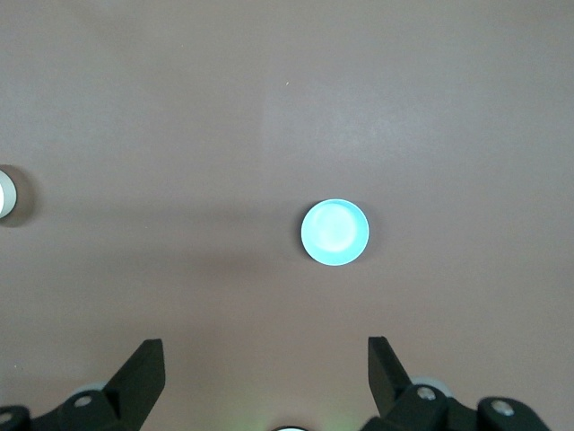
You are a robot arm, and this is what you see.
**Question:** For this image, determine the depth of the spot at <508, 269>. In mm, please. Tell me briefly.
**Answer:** Roughly 663 millimetres from the viewpoint.

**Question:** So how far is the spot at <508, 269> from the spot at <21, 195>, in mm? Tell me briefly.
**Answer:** 948 millimetres or so.

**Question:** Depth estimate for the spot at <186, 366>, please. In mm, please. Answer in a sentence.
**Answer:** It's roughly 708 millimetres from the lens.

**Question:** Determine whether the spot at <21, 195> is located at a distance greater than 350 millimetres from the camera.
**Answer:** yes

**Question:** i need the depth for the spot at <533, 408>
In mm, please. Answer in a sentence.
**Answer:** The depth is 706 millimetres.

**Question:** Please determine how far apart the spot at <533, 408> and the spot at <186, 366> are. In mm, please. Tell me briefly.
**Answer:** roughly 717 millimetres

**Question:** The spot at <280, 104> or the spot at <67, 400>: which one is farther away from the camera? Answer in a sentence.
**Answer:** That would be the spot at <280, 104>.

